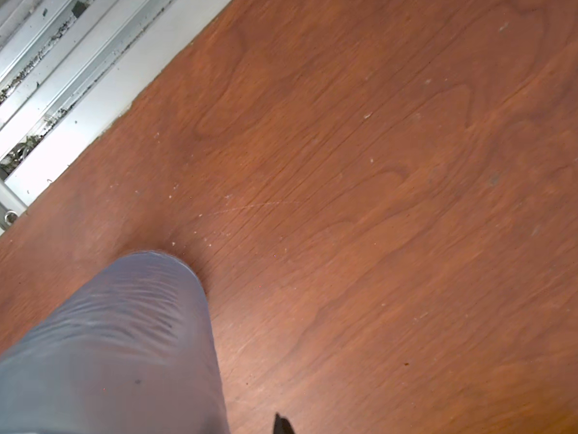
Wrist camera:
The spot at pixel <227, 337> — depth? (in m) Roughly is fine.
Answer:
Judging by eye, the spot at pixel <227, 337> is 0.20 meters from the camera.
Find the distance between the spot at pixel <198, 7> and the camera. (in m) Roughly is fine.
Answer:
The camera sees the spot at pixel <198, 7> at a depth of 0.17 meters.
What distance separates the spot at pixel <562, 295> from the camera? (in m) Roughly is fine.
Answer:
The spot at pixel <562, 295> has a depth from the camera of 0.23 meters.
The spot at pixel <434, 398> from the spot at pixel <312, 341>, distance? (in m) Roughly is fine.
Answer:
The 3D distance between the spot at pixel <434, 398> and the spot at pixel <312, 341> comes to 0.10 meters.
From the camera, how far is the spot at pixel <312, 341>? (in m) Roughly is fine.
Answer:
The camera sees the spot at pixel <312, 341> at a depth of 0.21 meters.
